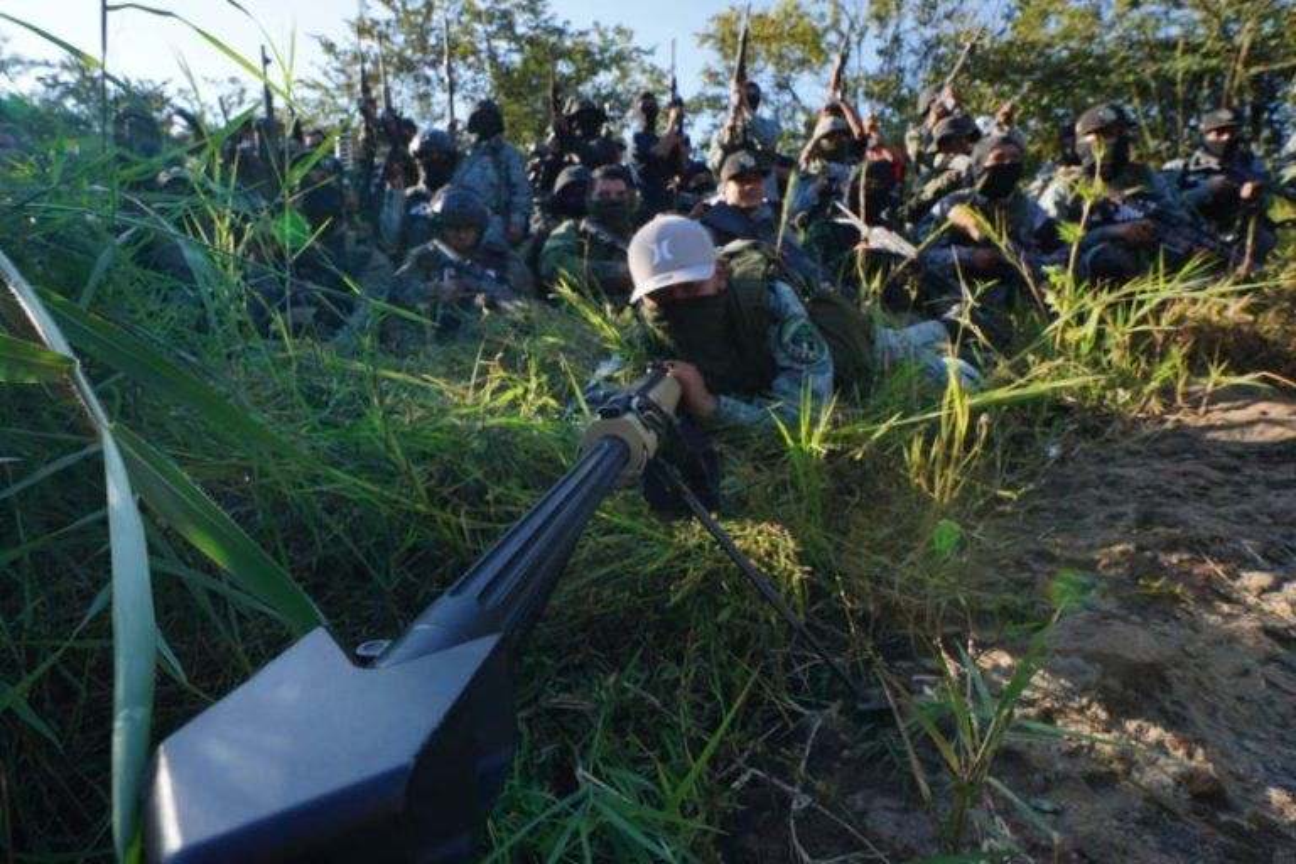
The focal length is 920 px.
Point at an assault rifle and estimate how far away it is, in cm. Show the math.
Pixel: (1173, 232)
Endpoints: (1102, 199), (1244, 262)
Size in pixels = √((1244 − 1102)² + (262 − 199)²) = 155 px
Physical size ≈ 65.4 cm
Depth = focal length × physical size ÷ size in pixels = 920 × 65.4 ÷ 155 = 388.2 cm
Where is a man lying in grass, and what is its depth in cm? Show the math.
Pixel: (761, 331)
Endpoints: (637, 287), (971, 382)
Size in pixels = √((971 − 637)² + (382 − 287)²) = 347 px
Physical size ≈ 92.7 cm
Depth = focal length × physical size ÷ size in pixels = 920 × 92.7 ÷ 347 = 245.8 cm
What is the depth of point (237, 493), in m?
1.418
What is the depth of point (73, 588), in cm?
119.7
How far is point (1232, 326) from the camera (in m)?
2.646
